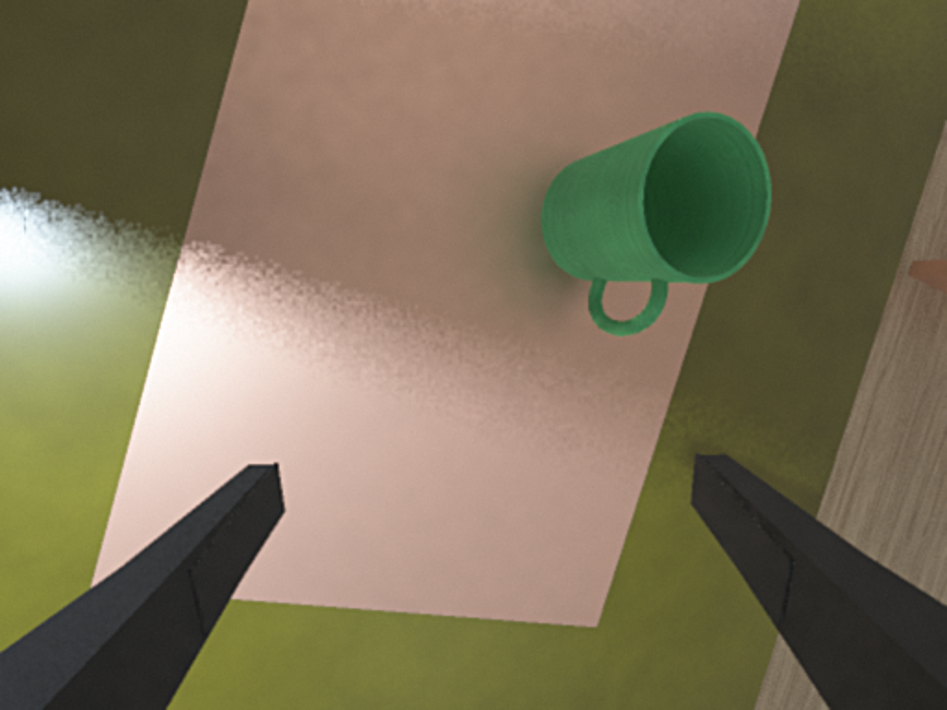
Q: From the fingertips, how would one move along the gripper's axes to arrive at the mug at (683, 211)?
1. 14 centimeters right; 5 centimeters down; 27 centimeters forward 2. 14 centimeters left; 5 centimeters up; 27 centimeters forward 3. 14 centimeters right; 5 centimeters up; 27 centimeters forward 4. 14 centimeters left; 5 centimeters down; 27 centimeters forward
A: 3
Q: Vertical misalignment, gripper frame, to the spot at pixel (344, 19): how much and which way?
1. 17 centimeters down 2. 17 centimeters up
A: 2
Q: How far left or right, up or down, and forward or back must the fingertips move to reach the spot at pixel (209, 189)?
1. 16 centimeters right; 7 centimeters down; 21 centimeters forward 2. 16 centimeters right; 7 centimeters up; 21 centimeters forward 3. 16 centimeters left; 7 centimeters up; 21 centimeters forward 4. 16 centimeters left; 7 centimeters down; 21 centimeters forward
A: 3
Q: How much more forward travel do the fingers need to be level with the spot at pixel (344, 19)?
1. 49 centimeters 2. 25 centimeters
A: 2
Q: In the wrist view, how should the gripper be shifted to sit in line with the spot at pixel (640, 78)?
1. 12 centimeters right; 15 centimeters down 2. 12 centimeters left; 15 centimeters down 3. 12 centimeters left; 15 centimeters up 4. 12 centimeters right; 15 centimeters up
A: 4
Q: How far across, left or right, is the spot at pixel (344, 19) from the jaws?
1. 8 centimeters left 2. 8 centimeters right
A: 1
